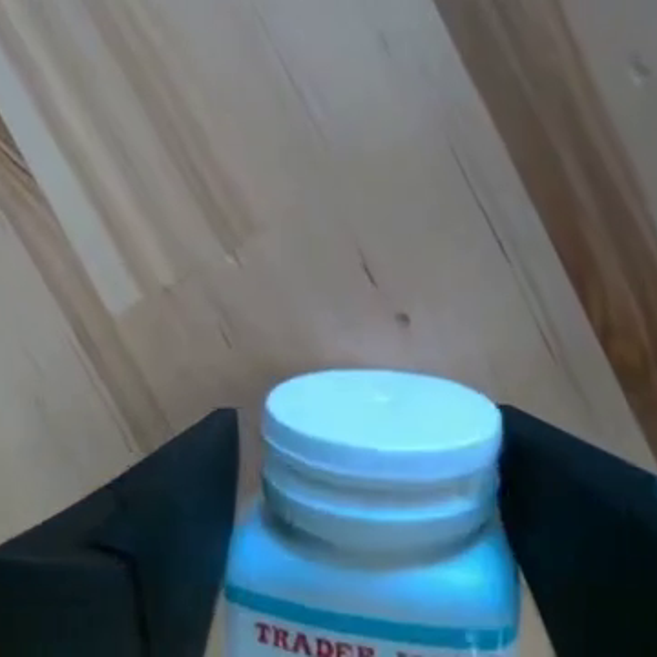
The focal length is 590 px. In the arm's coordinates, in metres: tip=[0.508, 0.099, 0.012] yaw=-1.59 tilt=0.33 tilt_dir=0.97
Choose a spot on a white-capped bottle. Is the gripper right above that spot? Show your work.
White-capped bottle: pixel (382, 484)
Where the gripper would land: (373, 428)
Gap right in the image ≈ 0.007 m
Gap up in the image ≈ 0.001 m
Image right, in the arm's axes = (cos(yaw), sin(yaw)) = (cos(-1.59), sin(-1.59)) = (-0.019, -1.000)
Image up, in the arm's axes = (-sin(yaw), cos(yaw)) = (1.000, -0.019)
Move = gap right · image right + gap up · image up = 0.007 · (-0.019, -1.000) + 0.001 · (1.000, -0.019) = (0.001, -0.007) m
New position = tip + move = (0.508, 0.099) + (0.001, -0.007) = (0.509, 0.092) m
Distance to move = √(0.001² + (-0.007)²) = 0.007 m
Lined up (within 0.02 m)? 0.007 < 0.02, so yes
